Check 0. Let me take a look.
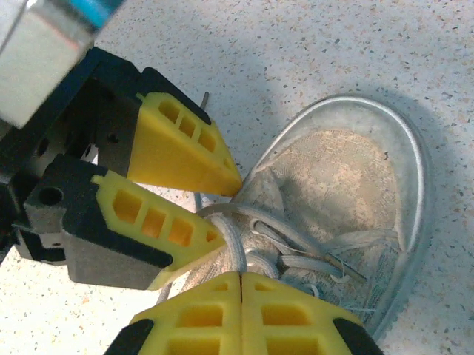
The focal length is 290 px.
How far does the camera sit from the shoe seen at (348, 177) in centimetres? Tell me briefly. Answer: That's 13.7 centimetres.
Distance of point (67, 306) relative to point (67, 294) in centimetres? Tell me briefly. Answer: Roughly 0.9 centimetres in a straight line.
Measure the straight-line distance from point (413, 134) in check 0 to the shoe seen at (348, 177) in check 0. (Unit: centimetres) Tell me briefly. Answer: roughly 3.4 centimetres
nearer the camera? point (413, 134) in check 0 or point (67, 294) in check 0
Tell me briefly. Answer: point (413, 134) in check 0
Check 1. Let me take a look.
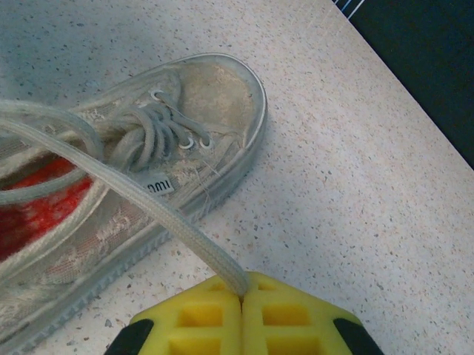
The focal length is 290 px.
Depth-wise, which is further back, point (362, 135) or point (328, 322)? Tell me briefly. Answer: Point (362, 135) is the farther one.
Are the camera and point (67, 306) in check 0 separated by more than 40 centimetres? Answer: no
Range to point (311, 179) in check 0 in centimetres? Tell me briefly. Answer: Depth: 14.8 centimetres.
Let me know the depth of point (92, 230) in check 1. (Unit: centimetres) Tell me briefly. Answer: Estimated at 12.9 centimetres.
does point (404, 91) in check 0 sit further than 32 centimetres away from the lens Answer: no
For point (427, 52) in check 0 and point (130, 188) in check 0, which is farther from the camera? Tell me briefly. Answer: Point (427, 52) in check 0 is farther.
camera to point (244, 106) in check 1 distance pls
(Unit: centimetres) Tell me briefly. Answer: It's 20.4 centimetres away.
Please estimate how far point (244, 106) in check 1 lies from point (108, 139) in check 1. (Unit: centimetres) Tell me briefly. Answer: Roughly 9.6 centimetres in a straight line.
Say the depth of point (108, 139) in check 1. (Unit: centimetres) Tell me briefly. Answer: It's about 14.8 centimetres away.
